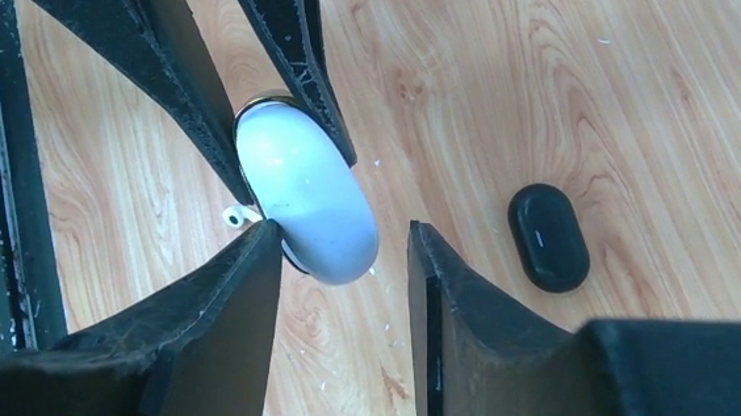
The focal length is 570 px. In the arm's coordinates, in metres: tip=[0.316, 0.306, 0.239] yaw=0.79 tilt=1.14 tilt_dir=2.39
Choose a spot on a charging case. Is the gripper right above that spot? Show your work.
Charging case: at (308, 193)
Where the gripper would land: (339, 235)
Offset right in the image ~ -0.006 m
Offset up in the image ~ 0.008 m
Image right, in the arm's axes = (cos(yaw), sin(yaw)) = (cos(0.79), sin(0.79)) = (0.704, 0.710)
Image up, in the arm's axes = (-sin(yaw), cos(yaw)) = (-0.710, 0.704)
Move = offset right * image right + offset up * image up = -0.006 * (0.704, 0.710) + 0.008 * (-0.710, 0.704) = (-0.010, 0.001) m
New position = tip + move = (0.316, 0.306) + (-0.010, 0.001) = (0.306, 0.307) m
Length of the move = sqrt((-0.010)**2 + 0.001**2) = 0.010 m
Lined up (within 0.02 m)? 0.010 < 0.02, so yes
